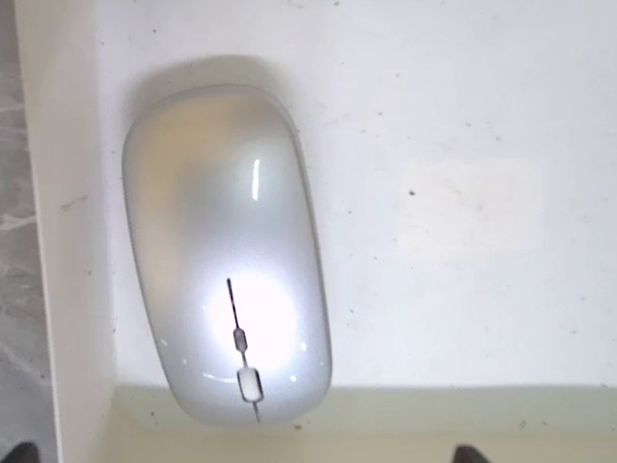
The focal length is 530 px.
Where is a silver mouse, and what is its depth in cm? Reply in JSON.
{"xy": [217, 195], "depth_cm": 15.6}
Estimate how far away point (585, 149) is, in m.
0.173
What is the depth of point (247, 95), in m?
0.159
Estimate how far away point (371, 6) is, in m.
0.161
